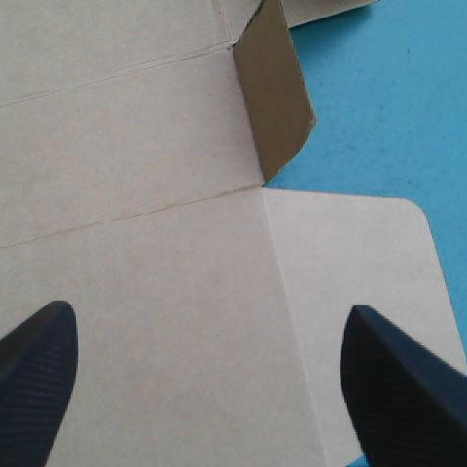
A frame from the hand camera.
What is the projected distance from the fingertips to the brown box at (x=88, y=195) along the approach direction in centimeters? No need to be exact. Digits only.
21

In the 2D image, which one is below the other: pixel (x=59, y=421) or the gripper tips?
pixel (x=59, y=421)

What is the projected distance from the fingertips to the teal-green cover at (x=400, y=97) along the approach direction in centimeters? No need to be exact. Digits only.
22

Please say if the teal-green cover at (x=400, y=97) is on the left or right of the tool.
right

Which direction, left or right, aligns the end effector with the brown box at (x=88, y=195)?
left

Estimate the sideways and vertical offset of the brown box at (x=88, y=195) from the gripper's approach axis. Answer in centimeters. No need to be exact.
left 8 / down 3

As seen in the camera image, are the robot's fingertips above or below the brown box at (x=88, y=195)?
below

